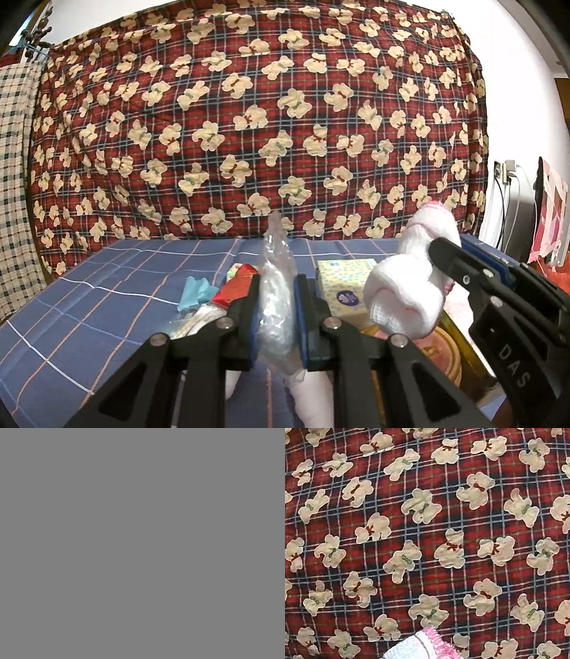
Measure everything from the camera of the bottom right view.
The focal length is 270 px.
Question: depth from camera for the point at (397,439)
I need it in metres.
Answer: 0.574 meters

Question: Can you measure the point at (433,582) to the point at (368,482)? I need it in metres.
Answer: 0.249 meters

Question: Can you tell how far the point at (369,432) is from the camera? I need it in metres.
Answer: 0.582 meters

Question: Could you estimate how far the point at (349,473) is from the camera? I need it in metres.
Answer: 0.571 meters

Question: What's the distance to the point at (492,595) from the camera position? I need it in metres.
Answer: 0.501 meters

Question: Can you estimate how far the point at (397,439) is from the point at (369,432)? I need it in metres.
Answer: 0.071 meters

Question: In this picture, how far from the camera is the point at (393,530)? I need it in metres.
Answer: 0.525 meters

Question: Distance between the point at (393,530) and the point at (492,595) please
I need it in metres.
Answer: 0.228 meters

